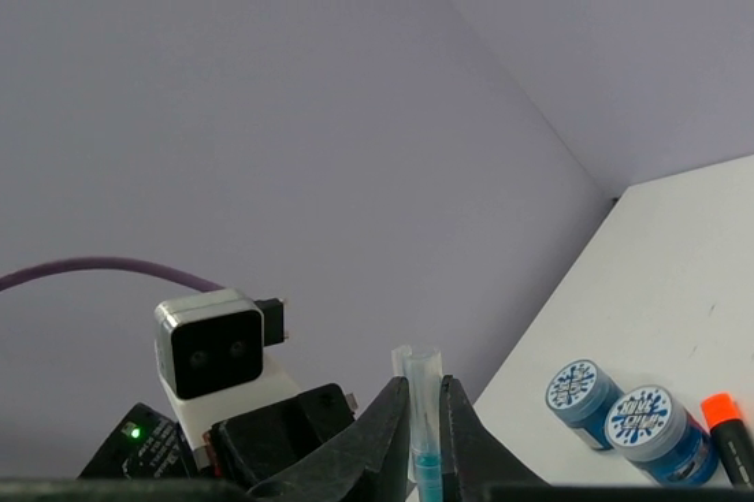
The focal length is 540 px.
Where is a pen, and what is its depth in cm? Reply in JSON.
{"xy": [730, 434], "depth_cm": 42.8}
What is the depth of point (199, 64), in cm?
65.9
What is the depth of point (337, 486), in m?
0.077
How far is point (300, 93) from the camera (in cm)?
71.5
